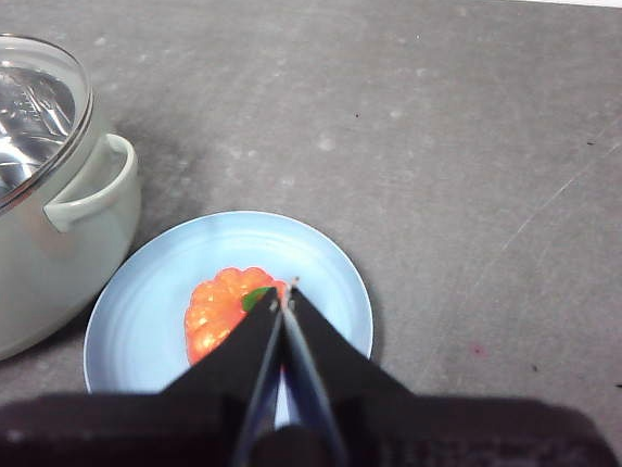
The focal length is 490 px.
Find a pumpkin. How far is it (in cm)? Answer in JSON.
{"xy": [218, 310], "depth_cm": 31.1}
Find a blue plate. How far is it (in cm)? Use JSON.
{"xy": [329, 272], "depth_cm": 38.2}
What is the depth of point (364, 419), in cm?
5.7
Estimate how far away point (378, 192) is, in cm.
44.8
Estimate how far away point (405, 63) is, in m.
0.582
